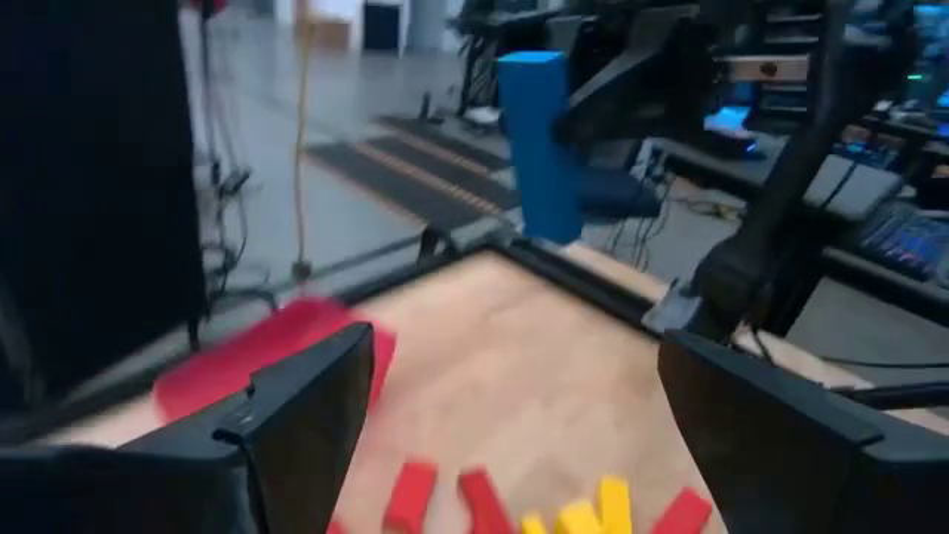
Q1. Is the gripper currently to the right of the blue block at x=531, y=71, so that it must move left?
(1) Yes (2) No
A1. 2

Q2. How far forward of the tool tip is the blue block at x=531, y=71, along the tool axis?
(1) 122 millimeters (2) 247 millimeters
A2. 1

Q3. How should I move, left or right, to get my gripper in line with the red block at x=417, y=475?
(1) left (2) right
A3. 1

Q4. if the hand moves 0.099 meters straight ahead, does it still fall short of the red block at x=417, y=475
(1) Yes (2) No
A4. 1

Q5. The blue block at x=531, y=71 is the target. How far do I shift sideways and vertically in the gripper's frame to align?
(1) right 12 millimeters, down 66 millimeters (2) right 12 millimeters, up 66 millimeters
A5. 2

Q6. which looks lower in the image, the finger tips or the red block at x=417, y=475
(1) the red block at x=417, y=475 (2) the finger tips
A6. 1

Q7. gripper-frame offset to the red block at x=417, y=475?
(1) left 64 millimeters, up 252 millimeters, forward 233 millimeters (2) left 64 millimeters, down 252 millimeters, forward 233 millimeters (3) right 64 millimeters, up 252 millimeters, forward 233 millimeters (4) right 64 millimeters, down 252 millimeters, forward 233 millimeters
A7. 2

